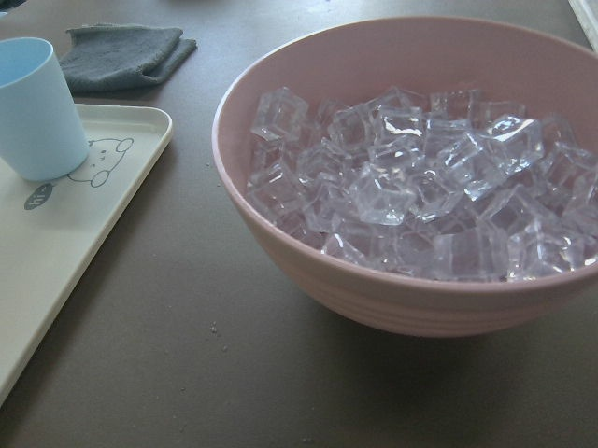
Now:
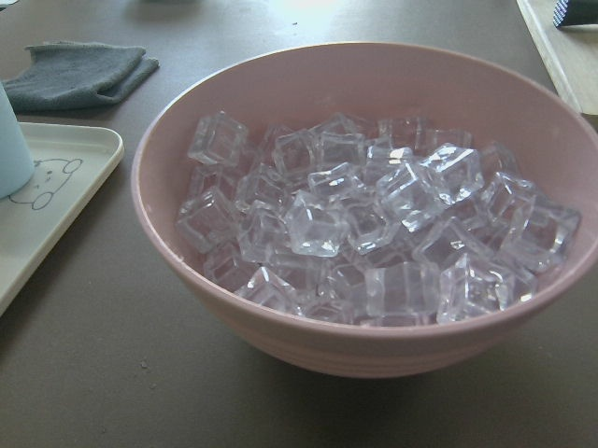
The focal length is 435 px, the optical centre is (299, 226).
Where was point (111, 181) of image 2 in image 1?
[163, 159]
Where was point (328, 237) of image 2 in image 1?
[392, 206]
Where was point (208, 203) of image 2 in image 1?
[278, 176]
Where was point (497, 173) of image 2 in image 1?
[556, 143]
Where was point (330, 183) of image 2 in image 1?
[395, 154]
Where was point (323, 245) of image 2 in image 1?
[387, 215]
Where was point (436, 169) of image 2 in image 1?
[497, 140]
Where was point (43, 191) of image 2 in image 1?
[99, 170]
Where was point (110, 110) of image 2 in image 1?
[154, 90]
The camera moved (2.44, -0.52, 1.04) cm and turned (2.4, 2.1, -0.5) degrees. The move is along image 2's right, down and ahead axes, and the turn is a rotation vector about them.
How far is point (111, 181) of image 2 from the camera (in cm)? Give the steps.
Same point in image 1: (163, 159)
Lens distortion: small
Without the rotation = (163, 159) rotated by (-2.4, -2.1, 0.5) degrees = (147, 176)
Disparity in x = 147 - 111 = 36 px
Pixels from centre = 147 - 299 = -152 px
Depth = (focal length × move right - pixels from centre × move ahead) / disparity = (435 × 2.44 - (-152) × 1.04) / 36 = (1061.4 - (-158.08)) / 36 = 1219.48 / 36 = 33.9 cm
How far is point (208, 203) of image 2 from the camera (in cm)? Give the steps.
Same point in image 1: (278, 176)
Lens distortion: small
Without the rotation = (278, 176) rotated by (-2.4, -2.1, 0.5) degrees = (262, 194)
Disparity in x = 262 - 208 = 54 px
Pixels from centre = 262 - 299 = -37 px
Depth = (focal length × move right - pixels from centre × move ahead) / disparity = (435 × 2.44 - (-37) × 1.04) / 54 = (1061.4 - (-38.48)) / 54 = 1099.88 / 54 = 20.4 cm
